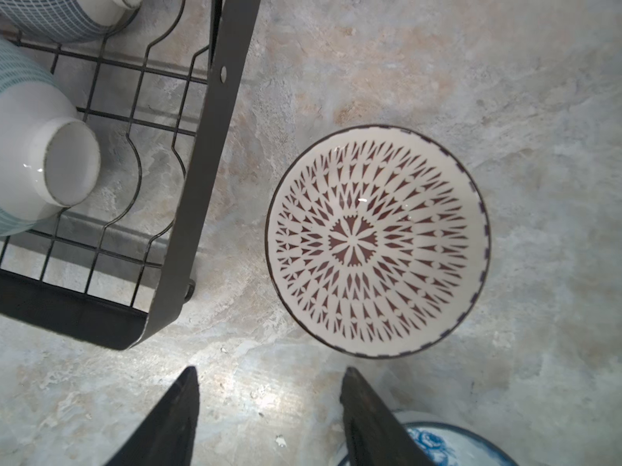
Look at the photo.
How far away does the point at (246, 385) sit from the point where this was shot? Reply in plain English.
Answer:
From the lens, the point at (246, 385) is about 7.7 inches away.
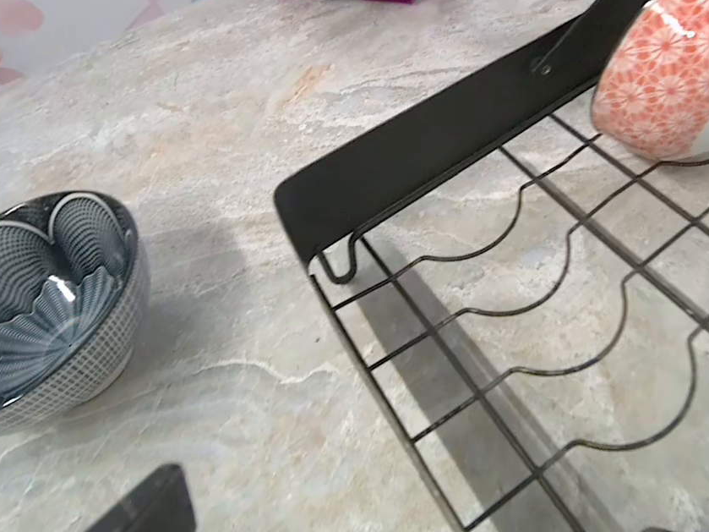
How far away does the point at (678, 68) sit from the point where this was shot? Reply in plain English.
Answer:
From the lens, the point at (678, 68) is about 8.5 inches away.
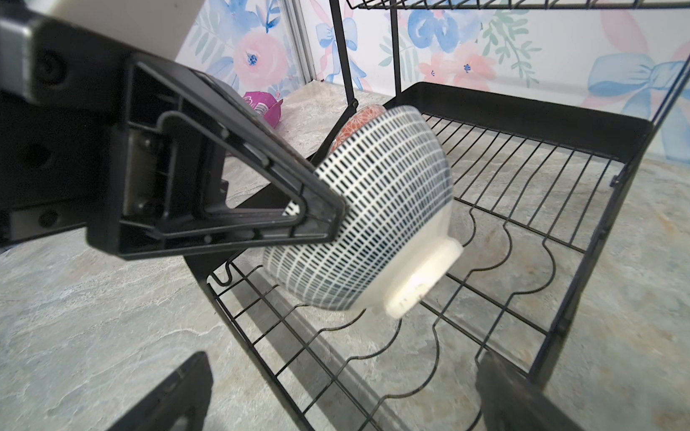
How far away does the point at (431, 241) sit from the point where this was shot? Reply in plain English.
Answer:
From the lens, the point at (431, 241) is about 4.9 inches away.
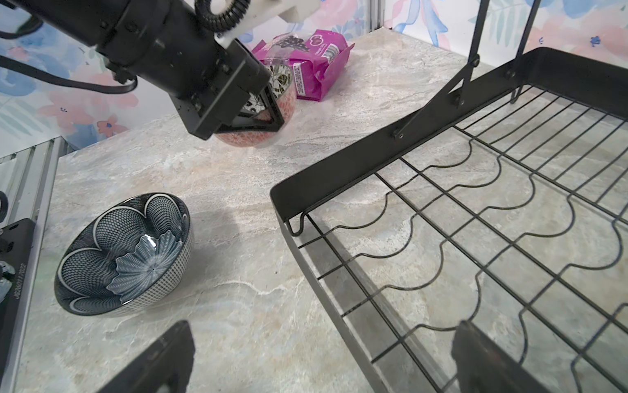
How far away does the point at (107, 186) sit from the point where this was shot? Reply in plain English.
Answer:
From the lens, the point at (107, 186) is about 16.2 inches away.
